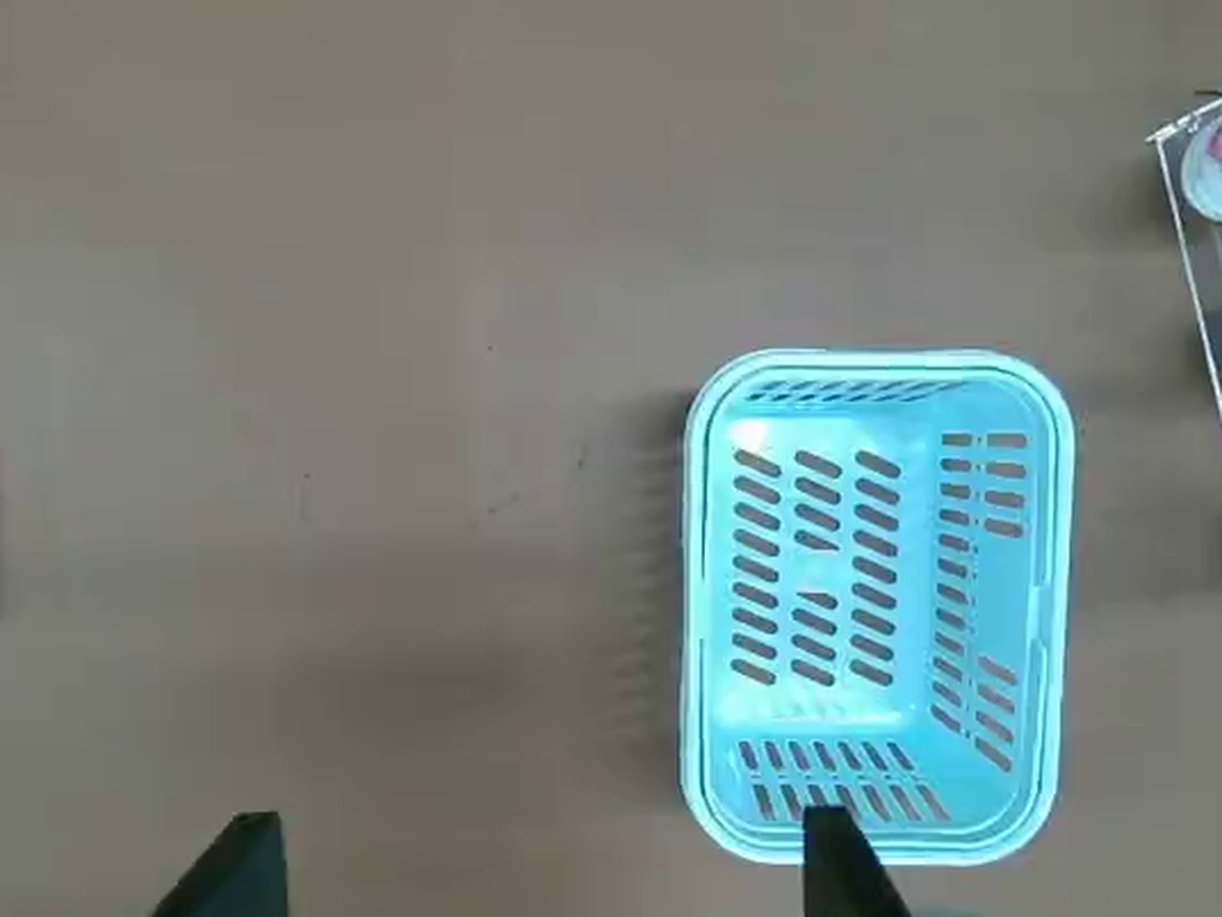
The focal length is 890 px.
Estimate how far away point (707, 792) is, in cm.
48.5
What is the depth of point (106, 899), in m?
0.642
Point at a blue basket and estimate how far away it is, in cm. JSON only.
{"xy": [878, 507], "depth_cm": 60.7}
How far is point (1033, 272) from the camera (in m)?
0.597
